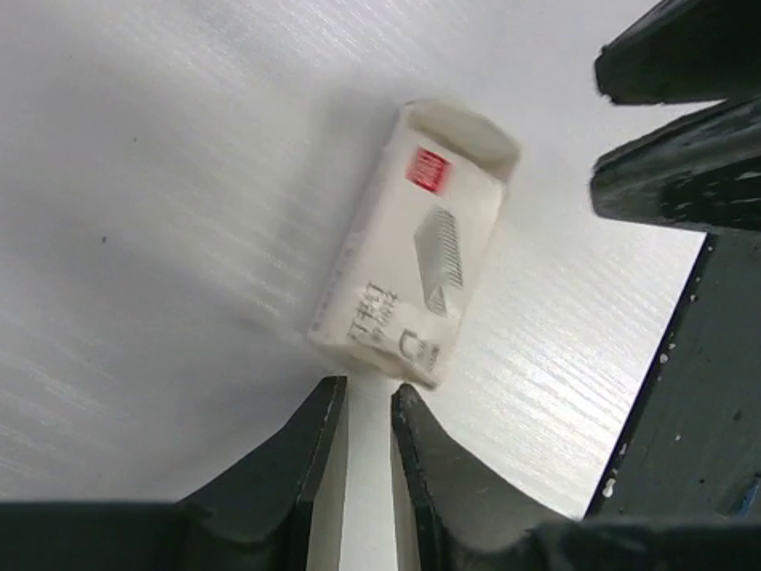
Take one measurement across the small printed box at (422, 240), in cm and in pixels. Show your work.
True span ~ 3.1 cm
Opposite edges: (357, 216), (480, 262)
Span in pixels = sqrt((480 - 357)**2 + (262 - 216)**2) = 131 px
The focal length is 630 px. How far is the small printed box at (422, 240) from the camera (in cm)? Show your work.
Depth = focal length * true span / span in pixels = 630 * 3.1 / 131 = 14.9 cm
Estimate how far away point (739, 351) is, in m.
0.217
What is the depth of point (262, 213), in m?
0.143
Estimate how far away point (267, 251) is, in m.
0.144
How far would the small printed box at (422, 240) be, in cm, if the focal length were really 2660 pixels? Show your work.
Depth = focal length * true span / span in pixels = 2660 * 3.1 / 131 = 62.9 cm
